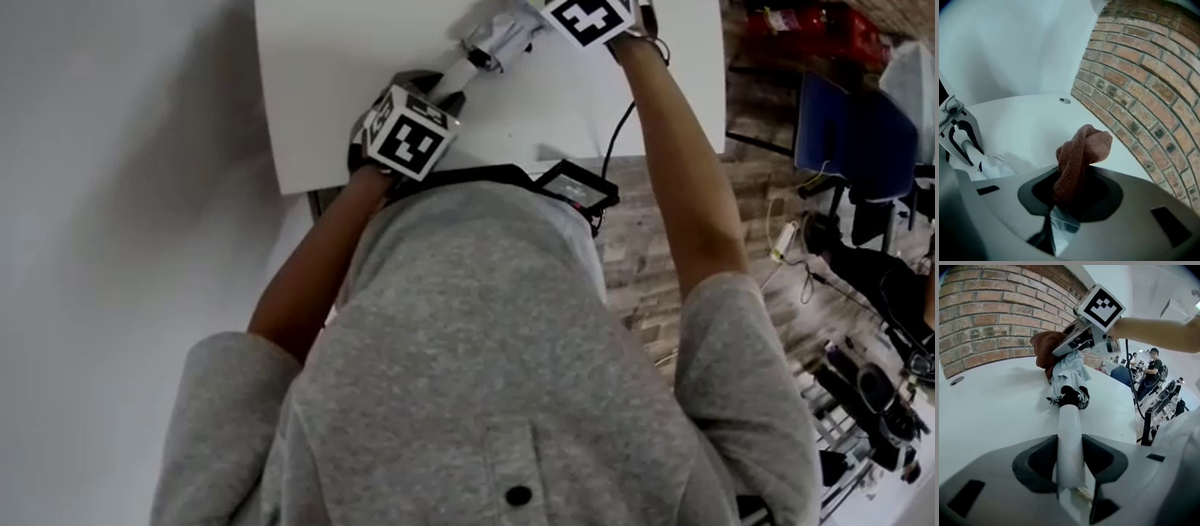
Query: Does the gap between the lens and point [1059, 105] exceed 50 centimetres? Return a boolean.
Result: False
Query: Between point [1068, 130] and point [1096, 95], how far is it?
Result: About 24.4 centimetres, straight-line.
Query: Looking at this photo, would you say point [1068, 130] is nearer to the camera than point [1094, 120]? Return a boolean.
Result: True
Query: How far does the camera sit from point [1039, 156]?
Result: The camera is 19.3 centimetres from point [1039, 156].
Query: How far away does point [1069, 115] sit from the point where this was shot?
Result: Around 34.6 centimetres.
